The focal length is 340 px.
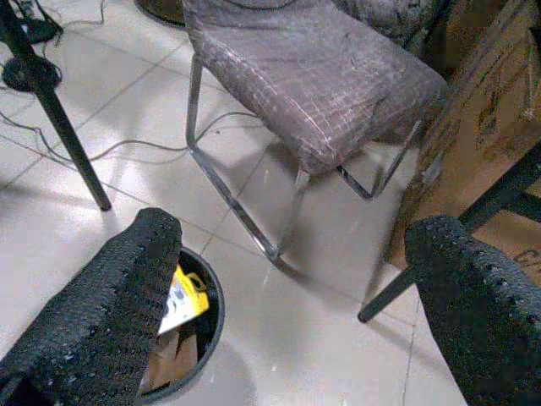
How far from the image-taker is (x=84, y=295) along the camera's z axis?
6.0 centimetres

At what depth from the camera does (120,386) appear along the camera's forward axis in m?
0.07

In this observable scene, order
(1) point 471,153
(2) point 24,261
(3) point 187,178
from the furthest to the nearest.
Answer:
(3) point 187,178 → (2) point 24,261 → (1) point 471,153

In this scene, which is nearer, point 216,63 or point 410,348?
point 216,63

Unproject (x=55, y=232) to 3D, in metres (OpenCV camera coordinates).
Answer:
(-0.553, 0.083, 0.866)

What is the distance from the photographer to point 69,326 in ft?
0.18

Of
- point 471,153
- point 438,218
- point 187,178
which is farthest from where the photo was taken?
point 187,178

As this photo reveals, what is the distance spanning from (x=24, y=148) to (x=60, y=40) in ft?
1.90

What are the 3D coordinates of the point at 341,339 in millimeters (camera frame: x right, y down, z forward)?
(166, 335, 814)

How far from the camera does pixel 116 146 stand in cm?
105.3

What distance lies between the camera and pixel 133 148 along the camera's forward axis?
3.479ft

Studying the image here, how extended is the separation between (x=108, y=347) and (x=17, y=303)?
906 mm

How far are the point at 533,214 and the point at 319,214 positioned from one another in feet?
1.96

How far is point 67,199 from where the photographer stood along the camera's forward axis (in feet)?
3.03

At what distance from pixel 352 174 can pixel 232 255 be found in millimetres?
491

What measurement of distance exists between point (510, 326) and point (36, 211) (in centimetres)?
106.1

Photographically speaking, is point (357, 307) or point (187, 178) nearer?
point (357, 307)

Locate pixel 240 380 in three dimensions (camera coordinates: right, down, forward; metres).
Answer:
(-0.067, 0.391, 0.735)

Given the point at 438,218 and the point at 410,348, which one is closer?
the point at 438,218

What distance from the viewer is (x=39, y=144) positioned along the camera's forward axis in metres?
1.02

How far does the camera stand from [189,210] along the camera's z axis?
960 mm

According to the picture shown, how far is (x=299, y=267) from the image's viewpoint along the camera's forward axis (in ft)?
2.98

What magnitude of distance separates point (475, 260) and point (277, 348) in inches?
30.83
